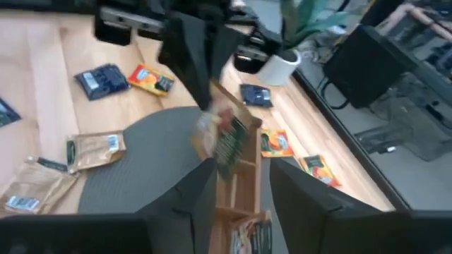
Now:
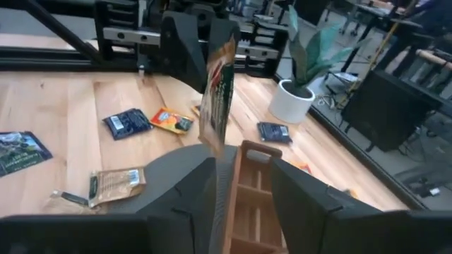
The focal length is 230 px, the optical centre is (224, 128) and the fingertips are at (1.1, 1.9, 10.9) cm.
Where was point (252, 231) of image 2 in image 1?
[228, 197]
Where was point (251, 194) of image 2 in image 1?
[232, 163]
